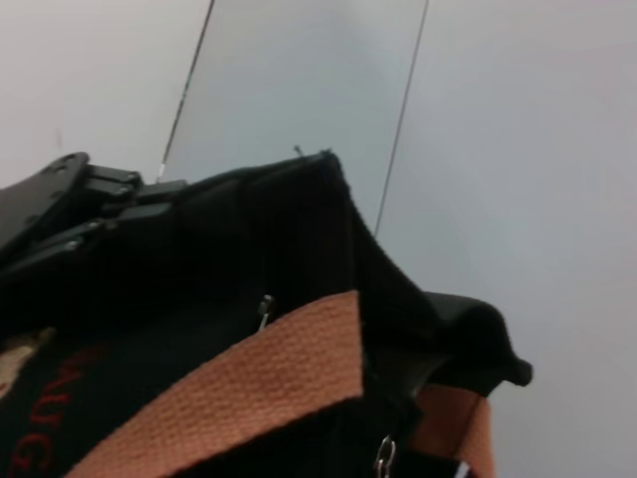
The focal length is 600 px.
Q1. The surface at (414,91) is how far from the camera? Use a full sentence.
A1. By my estimate, the surface at (414,91) is 59.0 cm from the camera.

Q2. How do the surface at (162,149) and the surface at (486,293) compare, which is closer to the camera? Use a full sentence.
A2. From the camera's viewpoint, the closer of the surface at (162,149) and the surface at (486,293) is the surface at (486,293).

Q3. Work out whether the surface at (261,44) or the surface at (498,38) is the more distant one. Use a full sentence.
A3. Looking at the surface at (261,44) and the surface at (498,38), the one further back is the surface at (261,44).

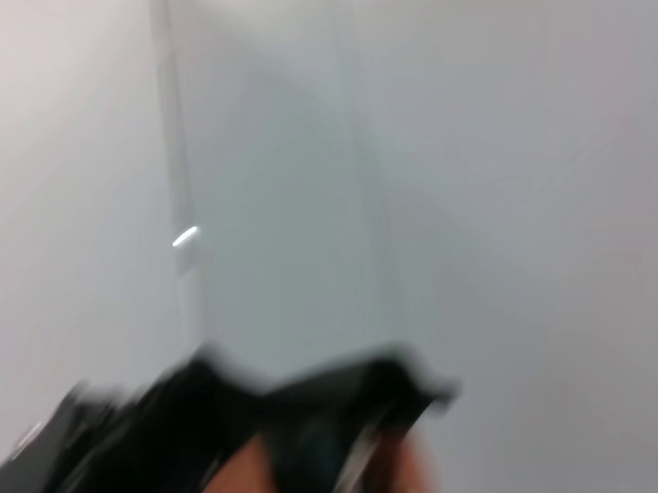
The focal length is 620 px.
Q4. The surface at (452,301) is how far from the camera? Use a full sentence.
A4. By my estimate, the surface at (452,301) is 52.2 cm from the camera.

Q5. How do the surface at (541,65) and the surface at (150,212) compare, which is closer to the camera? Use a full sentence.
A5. From the camera's viewpoint, the closer of the surface at (541,65) and the surface at (150,212) is the surface at (541,65).

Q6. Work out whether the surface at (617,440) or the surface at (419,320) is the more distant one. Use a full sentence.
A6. Looking at the surface at (617,440) and the surface at (419,320), the one further back is the surface at (419,320).

